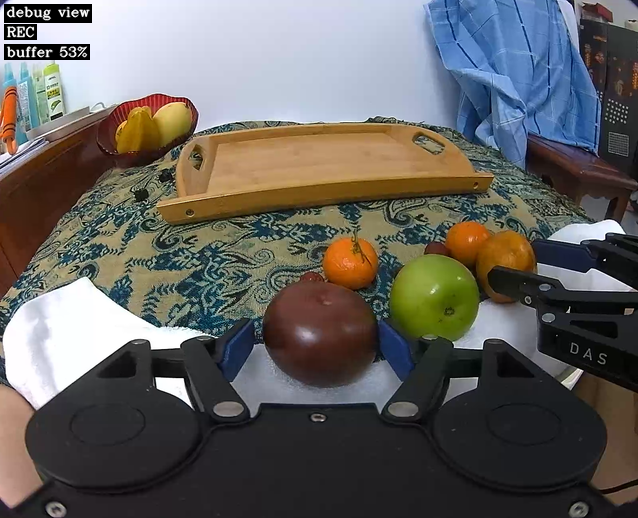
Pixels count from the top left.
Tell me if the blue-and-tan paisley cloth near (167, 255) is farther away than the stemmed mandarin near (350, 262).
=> yes
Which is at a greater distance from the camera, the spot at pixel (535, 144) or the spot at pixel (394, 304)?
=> the spot at pixel (535, 144)
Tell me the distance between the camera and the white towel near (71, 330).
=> 154 mm
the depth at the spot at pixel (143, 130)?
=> 414 mm
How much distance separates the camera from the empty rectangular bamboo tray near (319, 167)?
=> 353 mm
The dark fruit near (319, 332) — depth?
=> 126 mm
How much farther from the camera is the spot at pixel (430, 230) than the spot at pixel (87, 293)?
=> 79 mm
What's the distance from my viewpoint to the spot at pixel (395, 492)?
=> 37 mm
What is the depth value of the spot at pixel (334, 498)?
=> 37 mm
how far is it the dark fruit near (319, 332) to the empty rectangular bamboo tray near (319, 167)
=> 264 mm
